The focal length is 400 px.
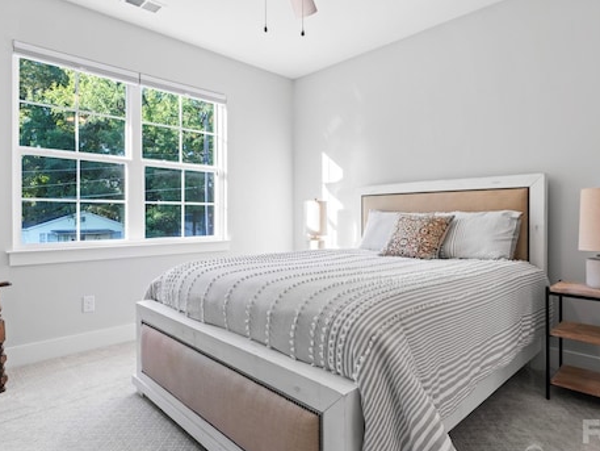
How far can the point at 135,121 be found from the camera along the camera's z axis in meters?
3.53

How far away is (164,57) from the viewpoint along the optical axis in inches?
144

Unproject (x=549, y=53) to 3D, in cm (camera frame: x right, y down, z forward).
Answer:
(179, -124, 285)

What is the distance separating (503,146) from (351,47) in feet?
5.78

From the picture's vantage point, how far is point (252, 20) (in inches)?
132

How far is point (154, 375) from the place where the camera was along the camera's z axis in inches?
87.0

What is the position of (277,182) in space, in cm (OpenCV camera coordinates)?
(-26, -52, 471)

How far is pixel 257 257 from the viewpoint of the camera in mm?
2663

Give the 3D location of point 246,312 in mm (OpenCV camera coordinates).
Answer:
(-226, 362, 1684)

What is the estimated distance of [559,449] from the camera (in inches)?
72.9

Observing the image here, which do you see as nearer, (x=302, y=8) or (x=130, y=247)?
(x=302, y=8)

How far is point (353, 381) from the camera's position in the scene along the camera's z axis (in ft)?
4.11

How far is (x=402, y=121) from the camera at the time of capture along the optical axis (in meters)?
3.75

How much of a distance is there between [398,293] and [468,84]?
2465 millimetres

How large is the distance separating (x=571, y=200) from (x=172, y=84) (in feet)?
11.2

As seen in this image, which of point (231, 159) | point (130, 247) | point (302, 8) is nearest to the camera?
point (302, 8)

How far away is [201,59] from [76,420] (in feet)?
10.6

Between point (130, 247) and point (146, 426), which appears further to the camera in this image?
point (130, 247)

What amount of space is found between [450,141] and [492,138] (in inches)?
13.8

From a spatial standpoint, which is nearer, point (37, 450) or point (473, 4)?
point (37, 450)

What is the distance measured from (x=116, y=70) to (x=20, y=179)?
117 cm

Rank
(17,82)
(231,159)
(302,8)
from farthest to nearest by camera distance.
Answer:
(231,159), (17,82), (302,8)

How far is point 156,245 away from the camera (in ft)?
11.9
